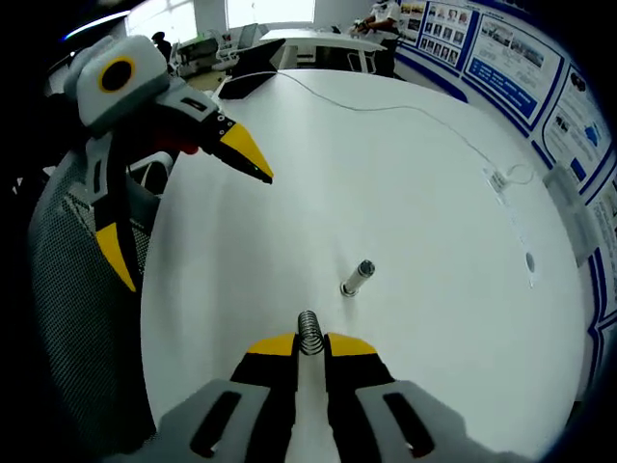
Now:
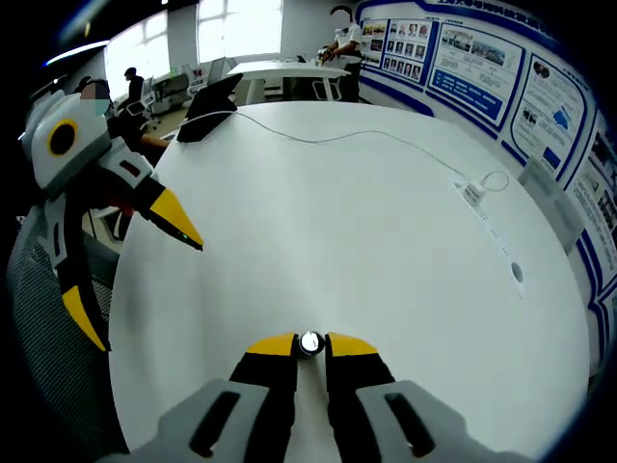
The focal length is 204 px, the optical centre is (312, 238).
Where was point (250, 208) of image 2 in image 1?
[297, 160]
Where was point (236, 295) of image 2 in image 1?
[284, 234]
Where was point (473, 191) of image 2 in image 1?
[499, 178]
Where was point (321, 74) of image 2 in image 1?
[357, 47]
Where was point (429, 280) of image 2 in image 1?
[453, 245]
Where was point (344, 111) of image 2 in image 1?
[383, 84]
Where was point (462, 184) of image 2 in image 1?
[489, 170]
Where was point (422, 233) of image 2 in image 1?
[450, 205]
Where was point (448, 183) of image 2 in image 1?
[476, 168]
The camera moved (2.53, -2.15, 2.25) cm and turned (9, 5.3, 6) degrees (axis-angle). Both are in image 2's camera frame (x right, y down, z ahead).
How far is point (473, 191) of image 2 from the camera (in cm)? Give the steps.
In image 1: (499, 178)
Lens distortion: too large to triangulate
Depth by eye ~ 27.7 cm
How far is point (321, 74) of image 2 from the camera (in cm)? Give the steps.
In image 1: (357, 47)
Lens distortion: too large to triangulate
Depth by eye ~ 146.8 cm
